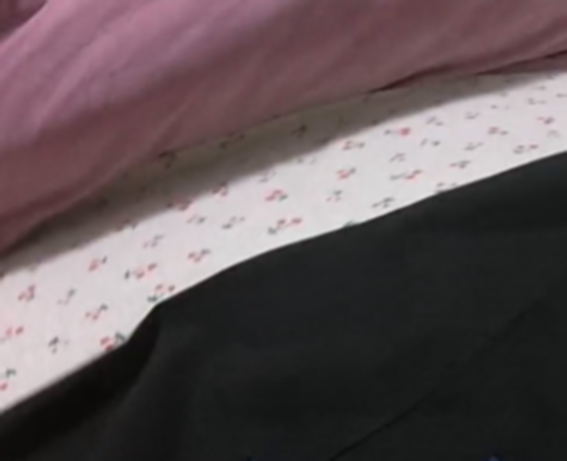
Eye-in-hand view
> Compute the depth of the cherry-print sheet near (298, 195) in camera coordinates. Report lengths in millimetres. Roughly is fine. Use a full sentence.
In this image, the depth of the cherry-print sheet near (298, 195) is roughly 314 millimeters.
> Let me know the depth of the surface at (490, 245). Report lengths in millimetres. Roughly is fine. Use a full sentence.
The distance from the camera to the surface at (490, 245) is 215 millimeters.
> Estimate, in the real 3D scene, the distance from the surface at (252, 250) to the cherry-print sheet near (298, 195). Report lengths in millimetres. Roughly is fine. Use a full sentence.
As the crow flies, the surface at (252, 250) to the cherry-print sheet near (298, 195) is 56 millimeters.
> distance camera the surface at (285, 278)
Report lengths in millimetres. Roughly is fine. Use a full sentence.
Relative to the camera, the surface at (285, 278) sits at a depth of 226 millimeters.
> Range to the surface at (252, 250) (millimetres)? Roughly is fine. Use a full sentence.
Along the camera's viewing axis, the surface at (252, 250) is 270 millimeters out.
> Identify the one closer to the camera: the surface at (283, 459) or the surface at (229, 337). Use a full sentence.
Comparing how far the surface at (283, 459) and the surface at (229, 337) are from the camera, the nearer is the surface at (283, 459).
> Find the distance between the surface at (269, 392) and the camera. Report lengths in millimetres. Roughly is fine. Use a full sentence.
The distance between the lens and the surface at (269, 392) is 172 millimeters.
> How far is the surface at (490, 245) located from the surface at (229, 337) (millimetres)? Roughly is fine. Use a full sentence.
As the crow flies, the surface at (490, 245) to the surface at (229, 337) is 107 millimeters.
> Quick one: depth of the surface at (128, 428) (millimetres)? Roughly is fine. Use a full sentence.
The distance from the camera to the surface at (128, 428) is 168 millimeters.
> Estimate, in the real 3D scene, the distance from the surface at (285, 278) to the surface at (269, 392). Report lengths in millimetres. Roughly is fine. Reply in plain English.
Straight-line distance, the surface at (285, 278) to the surface at (269, 392): 63 millimeters.
